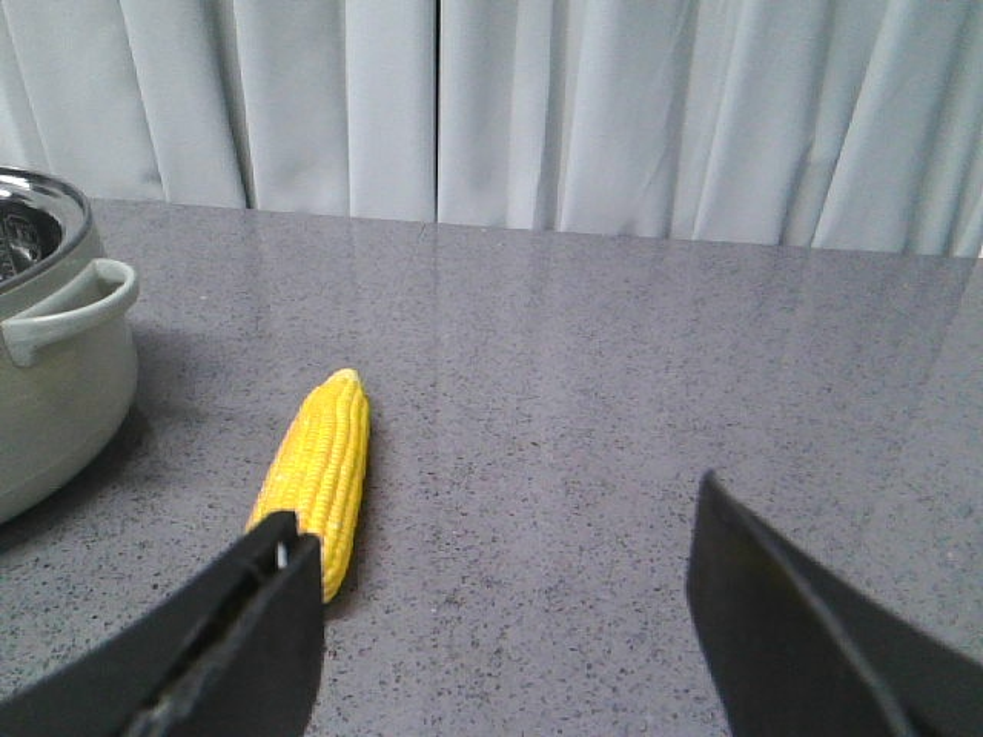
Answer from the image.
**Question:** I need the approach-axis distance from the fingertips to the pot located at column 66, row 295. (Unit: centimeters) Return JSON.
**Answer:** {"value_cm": 26.0}

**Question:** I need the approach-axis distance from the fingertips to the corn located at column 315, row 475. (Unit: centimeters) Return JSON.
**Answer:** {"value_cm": 23.4}

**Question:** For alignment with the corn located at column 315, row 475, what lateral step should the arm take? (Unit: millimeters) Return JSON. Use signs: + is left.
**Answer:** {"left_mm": 90}

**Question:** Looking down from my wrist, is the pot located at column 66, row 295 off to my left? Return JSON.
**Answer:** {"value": true}

